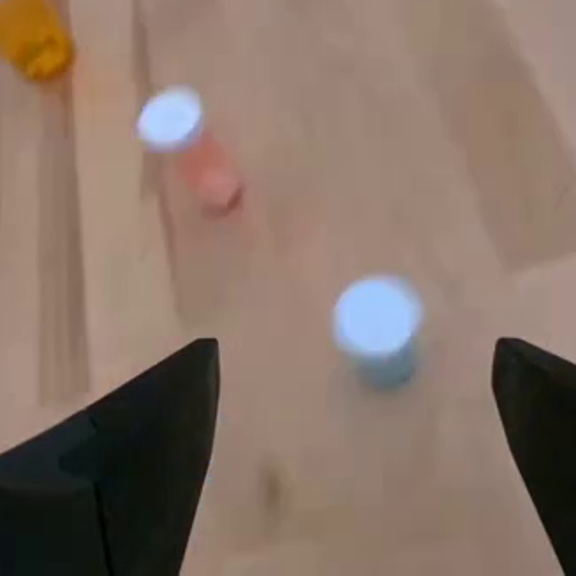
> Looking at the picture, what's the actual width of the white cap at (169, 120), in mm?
28 mm
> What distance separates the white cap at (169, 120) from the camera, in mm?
Depth: 226 mm.
